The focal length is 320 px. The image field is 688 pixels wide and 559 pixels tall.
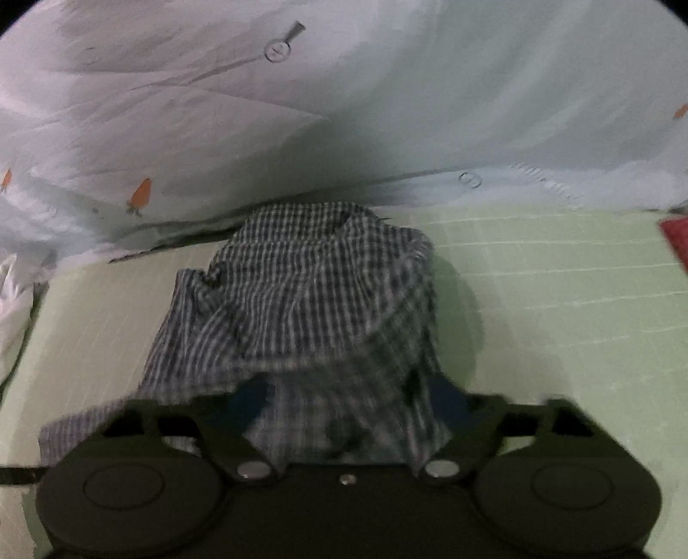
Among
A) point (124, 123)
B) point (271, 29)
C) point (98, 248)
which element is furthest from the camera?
point (98, 248)

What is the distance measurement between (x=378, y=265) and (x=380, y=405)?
11.8 centimetres

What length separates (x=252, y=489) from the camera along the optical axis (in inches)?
1.88

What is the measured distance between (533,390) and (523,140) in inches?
10.92

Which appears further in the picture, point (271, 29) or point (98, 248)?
point (98, 248)

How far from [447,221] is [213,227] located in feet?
0.97

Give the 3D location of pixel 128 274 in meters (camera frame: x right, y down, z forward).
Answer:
(-0.341, -0.041, 0.409)

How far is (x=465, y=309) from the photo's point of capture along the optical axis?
0.849 ft

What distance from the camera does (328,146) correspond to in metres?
0.31

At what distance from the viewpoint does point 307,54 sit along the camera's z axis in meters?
0.24

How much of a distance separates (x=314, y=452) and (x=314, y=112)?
0.967 ft

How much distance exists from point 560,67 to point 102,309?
643 millimetres

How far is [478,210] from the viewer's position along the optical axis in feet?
1.14

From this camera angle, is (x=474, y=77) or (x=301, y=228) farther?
(x=301, y=228)

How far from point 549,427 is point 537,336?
0.614ft

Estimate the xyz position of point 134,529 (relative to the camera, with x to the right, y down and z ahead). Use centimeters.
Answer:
(-3.4, 3.5, 3.2)

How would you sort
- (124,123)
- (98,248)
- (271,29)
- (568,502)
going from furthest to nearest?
(98,248), (124,123), (271,29), (568,502)

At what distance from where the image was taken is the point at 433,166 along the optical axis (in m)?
0.33

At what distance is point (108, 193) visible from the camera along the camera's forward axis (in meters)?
0.34

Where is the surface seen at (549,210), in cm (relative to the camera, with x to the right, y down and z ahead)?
(24.3, -11.0, 33.1)

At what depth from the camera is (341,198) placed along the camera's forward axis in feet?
1.21

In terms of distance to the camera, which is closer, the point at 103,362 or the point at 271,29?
the point at 271,29

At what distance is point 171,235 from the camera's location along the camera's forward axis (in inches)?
16.23
